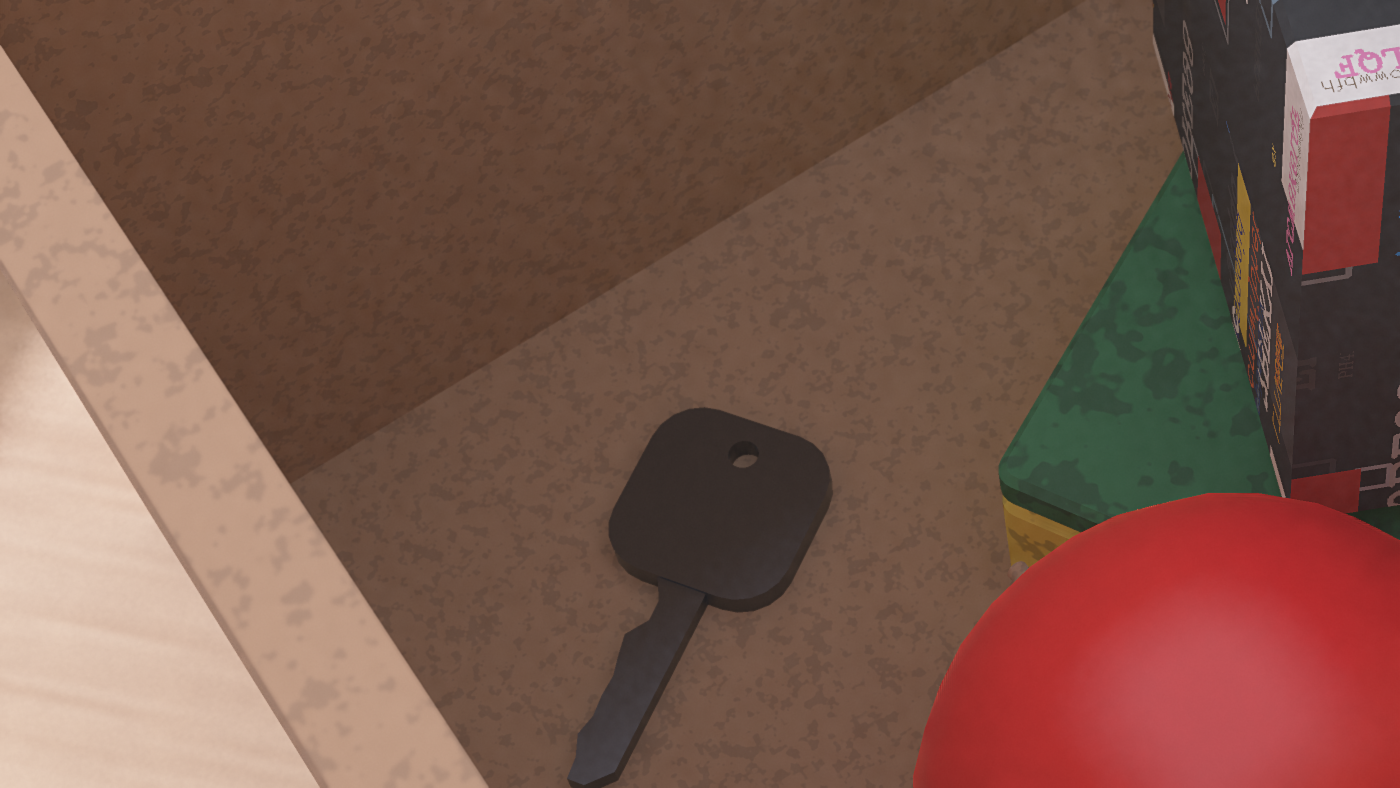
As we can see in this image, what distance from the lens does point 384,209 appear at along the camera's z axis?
1.261 feet

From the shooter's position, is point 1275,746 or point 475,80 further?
point 475,80

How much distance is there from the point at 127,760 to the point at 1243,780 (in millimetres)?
163

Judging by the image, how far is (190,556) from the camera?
0.700 ft

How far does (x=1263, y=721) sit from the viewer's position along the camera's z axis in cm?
29.8

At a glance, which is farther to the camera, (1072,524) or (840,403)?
(840,403)

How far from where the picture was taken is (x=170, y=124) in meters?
0.35

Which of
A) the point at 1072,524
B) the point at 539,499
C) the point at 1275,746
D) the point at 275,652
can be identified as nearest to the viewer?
the point at 275,652

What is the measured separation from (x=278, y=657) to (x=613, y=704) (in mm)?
181

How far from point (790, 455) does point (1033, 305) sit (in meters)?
0.04

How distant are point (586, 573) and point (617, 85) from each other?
63mm

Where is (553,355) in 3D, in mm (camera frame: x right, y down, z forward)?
(-20, -5, 419)

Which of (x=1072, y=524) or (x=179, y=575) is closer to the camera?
(x=1072, y=524)

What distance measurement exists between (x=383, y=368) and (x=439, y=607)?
0.107 ft

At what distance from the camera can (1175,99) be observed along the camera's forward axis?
1.258ft

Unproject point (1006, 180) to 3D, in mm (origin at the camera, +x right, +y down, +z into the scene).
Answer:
(42, -29, 423)

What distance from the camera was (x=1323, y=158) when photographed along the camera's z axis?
301 mm

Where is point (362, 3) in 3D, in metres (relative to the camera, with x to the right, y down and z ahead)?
(-0.039, -0.045, 0.356)

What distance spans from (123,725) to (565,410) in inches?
2.78

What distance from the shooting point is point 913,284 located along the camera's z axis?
416 millimetres

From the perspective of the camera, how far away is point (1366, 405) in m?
0.33

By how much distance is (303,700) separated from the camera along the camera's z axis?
20.6 cm

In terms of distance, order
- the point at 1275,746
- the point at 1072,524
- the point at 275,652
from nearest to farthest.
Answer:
the point at 275,652 < the point at 1275,746 < the point at 1072,524
